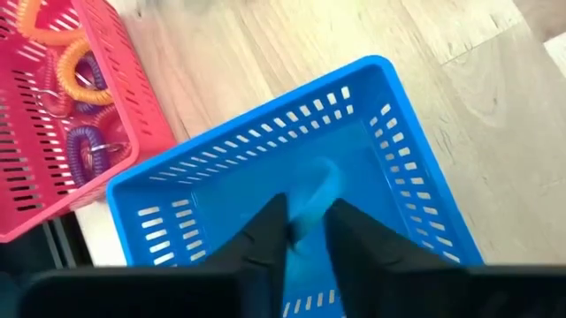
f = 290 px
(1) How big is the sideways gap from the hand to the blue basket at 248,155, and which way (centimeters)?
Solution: 3.1 centimeters left to line up with the blue basket at 248,155.
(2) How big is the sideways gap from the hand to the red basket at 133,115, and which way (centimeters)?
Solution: 9.2 centimeters left to line up with the red basket at 133,115.
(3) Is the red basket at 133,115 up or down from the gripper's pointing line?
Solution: For pointing at the red basket at 133,115, the required vertical shift in the gripper's frame is up.
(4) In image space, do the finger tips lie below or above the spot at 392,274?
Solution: In the photo, the finger tips are above the spot at 392,274.
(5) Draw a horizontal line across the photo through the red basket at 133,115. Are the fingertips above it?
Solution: No.
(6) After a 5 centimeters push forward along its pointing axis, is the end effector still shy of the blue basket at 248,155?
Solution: Yes
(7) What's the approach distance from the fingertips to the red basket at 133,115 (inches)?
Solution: It's 2.3 inches.
